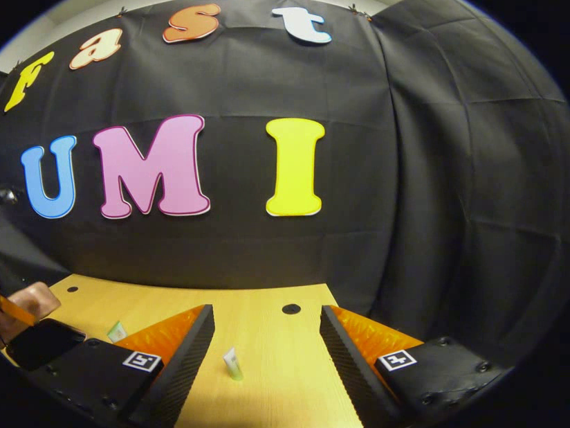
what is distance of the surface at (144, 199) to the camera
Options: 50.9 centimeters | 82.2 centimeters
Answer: 50.9 centimeters
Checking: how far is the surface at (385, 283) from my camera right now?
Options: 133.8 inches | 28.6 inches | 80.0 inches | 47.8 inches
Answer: 28.6 inches
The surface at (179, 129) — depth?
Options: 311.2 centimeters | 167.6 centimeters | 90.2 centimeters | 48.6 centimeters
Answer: 48.6 centimeters
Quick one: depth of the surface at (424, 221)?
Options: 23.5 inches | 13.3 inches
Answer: 23.5 inches
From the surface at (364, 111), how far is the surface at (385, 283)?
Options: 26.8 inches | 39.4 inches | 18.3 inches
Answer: 26.8 inches
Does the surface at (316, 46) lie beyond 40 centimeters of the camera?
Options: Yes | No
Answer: Yes
